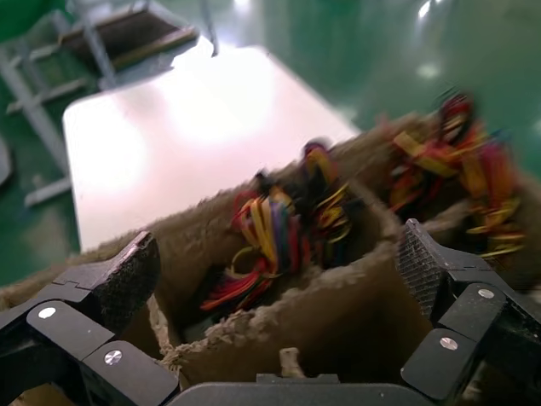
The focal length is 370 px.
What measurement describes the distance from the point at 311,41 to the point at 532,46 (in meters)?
1.313

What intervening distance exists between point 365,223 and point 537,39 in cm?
268.9

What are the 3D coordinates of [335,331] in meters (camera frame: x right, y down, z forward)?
(0.057, 0.114, 0.331)

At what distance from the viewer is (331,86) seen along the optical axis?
7.171 ft

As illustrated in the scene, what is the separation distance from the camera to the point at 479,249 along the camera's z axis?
30.2 centimetres

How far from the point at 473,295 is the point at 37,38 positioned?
385.5 cm

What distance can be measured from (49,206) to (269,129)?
132.0cm

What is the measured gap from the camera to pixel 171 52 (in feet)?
5.595

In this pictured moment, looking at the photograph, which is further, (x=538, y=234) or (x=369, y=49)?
(x=369, y=49)

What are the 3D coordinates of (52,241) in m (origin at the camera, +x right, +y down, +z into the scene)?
(-0.919, 0.163, 1.509)

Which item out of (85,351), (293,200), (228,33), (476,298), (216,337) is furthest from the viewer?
(228,33)

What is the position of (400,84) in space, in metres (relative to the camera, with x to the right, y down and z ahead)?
(0.730, -0.664, 2.130)

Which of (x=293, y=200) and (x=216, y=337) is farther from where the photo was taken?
(x=293, y=200)

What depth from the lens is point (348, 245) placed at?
13.17 inches

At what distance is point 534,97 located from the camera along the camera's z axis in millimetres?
1950

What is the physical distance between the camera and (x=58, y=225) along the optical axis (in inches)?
61.61

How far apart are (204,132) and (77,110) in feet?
1.336

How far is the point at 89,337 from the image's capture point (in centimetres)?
8.0

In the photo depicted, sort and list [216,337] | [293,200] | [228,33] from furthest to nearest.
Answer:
1. [228,33]
2. [293,200]
3. [216,337]

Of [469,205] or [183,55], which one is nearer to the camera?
[469,205]

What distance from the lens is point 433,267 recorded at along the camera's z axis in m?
0.118

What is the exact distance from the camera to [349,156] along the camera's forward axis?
0.337 m

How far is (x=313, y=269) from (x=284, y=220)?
0.052 m
